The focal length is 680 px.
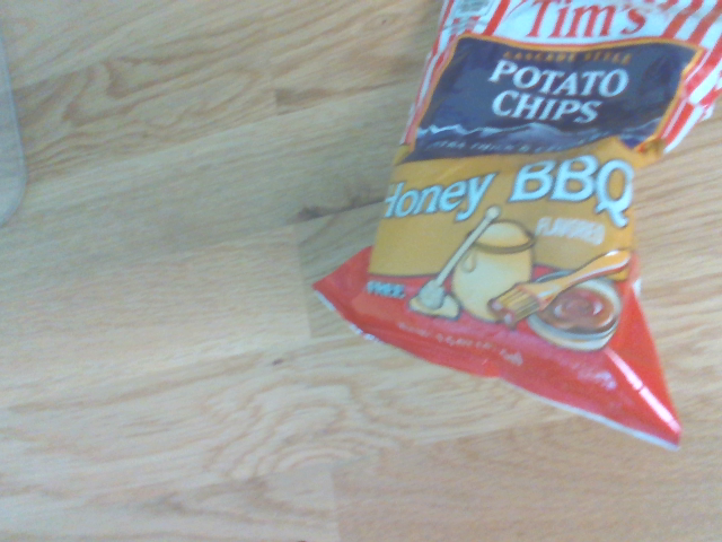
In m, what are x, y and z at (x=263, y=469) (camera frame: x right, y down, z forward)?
(-0.042, 0.086, 0.289)

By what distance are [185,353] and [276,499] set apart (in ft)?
0.243

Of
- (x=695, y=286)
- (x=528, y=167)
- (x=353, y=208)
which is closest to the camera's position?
(x=528, y=167)

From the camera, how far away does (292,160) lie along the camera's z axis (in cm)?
30.8

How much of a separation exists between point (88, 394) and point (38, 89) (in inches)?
6.00

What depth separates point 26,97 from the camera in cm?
34.1

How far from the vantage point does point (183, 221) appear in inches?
12.36

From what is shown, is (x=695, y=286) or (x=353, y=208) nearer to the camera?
(x=695, y=286)

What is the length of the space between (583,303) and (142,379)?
197 millimetres

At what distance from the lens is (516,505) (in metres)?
0.267

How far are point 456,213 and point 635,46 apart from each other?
87 millimetres

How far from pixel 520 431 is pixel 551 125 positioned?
119 millimetres

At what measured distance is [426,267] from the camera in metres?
0.223

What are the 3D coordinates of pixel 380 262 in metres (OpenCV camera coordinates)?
(0.006, -0.001, 0.236)

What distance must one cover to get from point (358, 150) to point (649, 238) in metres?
0.126

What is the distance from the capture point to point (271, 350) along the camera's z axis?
0.969 ft

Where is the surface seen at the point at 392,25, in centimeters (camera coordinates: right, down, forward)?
(1.3, -10.7, 30.8)

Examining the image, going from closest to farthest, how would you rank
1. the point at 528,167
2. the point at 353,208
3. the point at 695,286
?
1. the point at 528,167
2. the point at 695,286
3. the point at 353,208

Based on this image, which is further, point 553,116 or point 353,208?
point 353,208

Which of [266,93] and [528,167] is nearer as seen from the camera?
[528,167]

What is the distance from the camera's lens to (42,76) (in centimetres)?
34.1

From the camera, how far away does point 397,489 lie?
0.276 metres

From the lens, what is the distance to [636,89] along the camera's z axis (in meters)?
0.232
